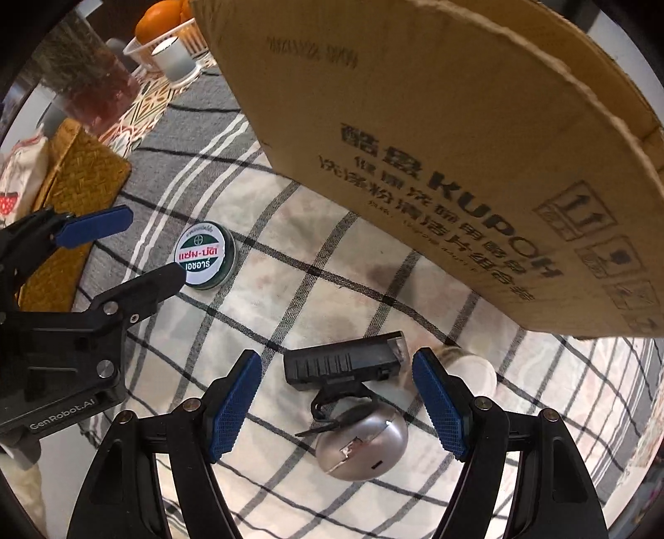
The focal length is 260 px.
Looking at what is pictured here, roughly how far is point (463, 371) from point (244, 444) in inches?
6.34

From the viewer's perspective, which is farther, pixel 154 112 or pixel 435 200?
pixel 154 112

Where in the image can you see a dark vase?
[89,87]

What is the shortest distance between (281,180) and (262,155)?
3.3 centimetres

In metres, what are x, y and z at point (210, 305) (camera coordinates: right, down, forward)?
(-0.092, 0.015, 0.172)

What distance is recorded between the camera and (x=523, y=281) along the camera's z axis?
0.10 metres

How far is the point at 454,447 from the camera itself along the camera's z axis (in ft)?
0.21

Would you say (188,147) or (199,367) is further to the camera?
(188,147)

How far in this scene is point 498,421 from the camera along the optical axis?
2.41 inches

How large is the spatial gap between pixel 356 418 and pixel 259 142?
175 millimetres

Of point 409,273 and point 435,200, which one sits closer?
point 435,200

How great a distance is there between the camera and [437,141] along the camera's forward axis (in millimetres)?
62

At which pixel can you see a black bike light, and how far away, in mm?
(345, 363), 135 mm

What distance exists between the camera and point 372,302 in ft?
0.54

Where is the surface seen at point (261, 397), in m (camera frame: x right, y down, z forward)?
(-0.052, 0.078, 0.162)

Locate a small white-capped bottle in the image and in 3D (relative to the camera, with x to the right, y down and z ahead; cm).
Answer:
(473, 371), at (7.4, 4.6, 11.8)

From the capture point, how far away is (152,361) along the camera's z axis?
0.17 metres

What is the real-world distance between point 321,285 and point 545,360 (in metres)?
0.19

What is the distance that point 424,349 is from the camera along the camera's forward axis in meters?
0.11

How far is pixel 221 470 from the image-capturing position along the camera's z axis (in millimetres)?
155
